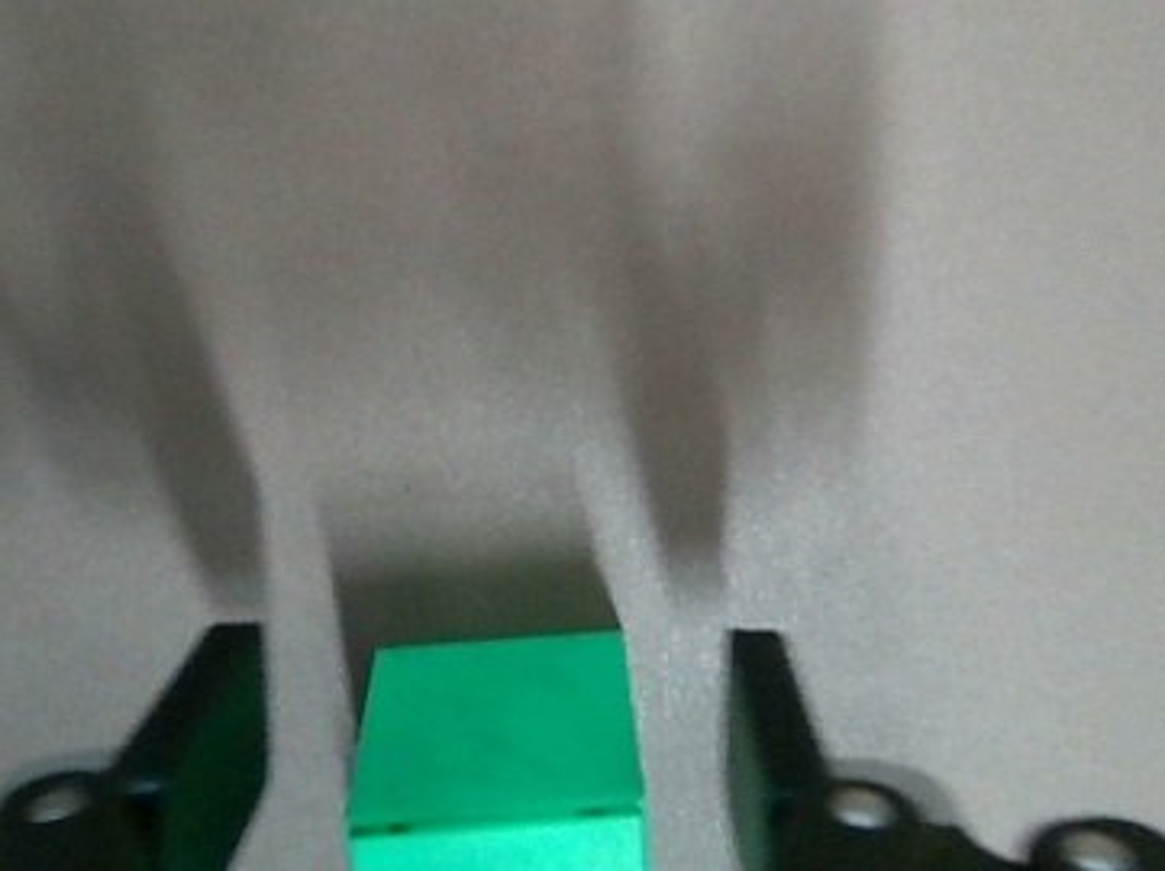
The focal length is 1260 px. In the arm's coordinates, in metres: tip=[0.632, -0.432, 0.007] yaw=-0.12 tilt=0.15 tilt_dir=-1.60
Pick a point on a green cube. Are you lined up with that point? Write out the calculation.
Green cube: at (495, 840)
Going straight down, the gripper lands at: (495, 741)
Offset right in the image ≈ 0.002 m
Offset up in the image ≈ 0.008 m (measured parallel to the ground, though from here the point appears below the landing spot)
Image right, in the arm's axes = (cos(yaw), sin(yaw)) = (cos(-0.12), sin(-0.12)) = (0.993, -0.120)
Image up, in the arm's axes = (-sin(yaw), cos(yaw)) = (0.120, 0.993)
Move = offset right × image right + offset up × image up = 0.002 × (0.993, -0.120) + 0.008 × (0.120, 0.993) = (0.003, 0.008) m
New position = tip + move = (0.632, -0.432) + (0.003, 0.008) = (0.635, -0.424) m
Length of the move = √(0.003² + 0.008²) = 0.009 m
Lined up (within 0.02 m)? 0.009 < 0.02, so yes
